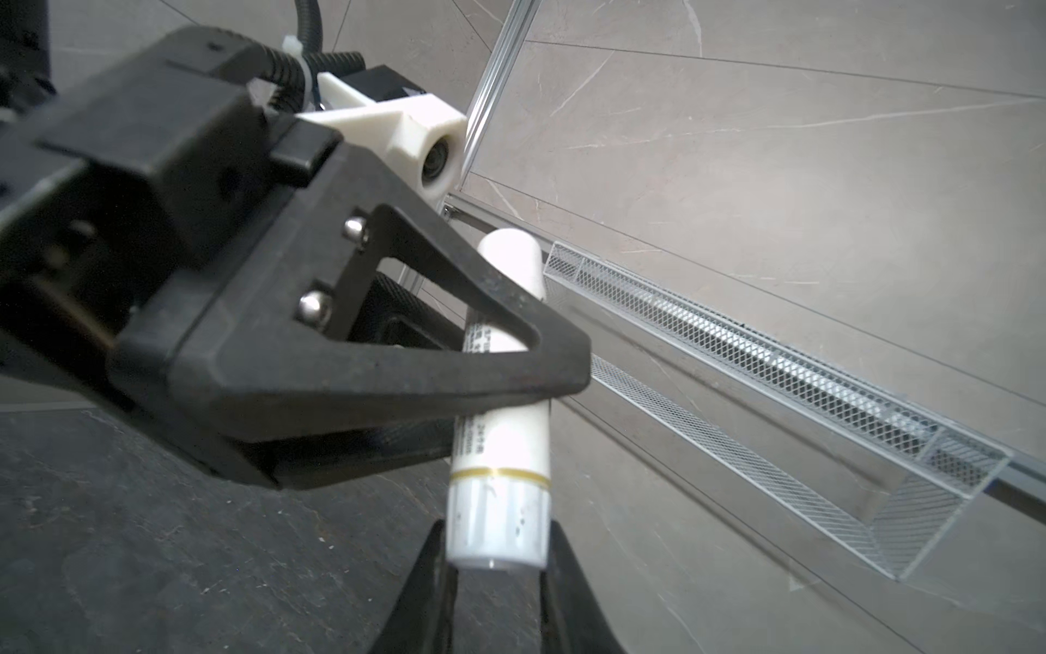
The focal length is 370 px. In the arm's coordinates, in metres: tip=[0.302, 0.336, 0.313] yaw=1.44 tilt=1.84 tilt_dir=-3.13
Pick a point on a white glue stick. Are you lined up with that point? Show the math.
White glue stick: at (499, 502)
Going straight down, the gripper lands at: (495, 536)
Offset right in the image ≈ -0.006 m
Offset up in the image ≈ -0.012 m (as if seen from straight overhead; perspective puts the point's pixel above the landing spot)
Image right, in the arm's axes = (cos(yaw), sin(yaw)) = (cos(1.44), sin(1.44)) = (0.130, 0.991)
Image up, in the arm's axes = (-sin(yaw), cos(yaw)) = (-0.991, 0.130)
Move = offset right × image right + offset up × image up = -0.006 × (0.130, 0.991) + (-0.012) × (-0.991, 0.130) = (0.011, -0.008) m
Goal = tip + move = (0.302, 0.336) + (0.011, -0.008) = (0.313, 0.328) m
Length of the move = √(0.011² + (-0.008)²) = 0.014 m
Lined up (within 0.02 m)? 0.014 < 0.02, so yes
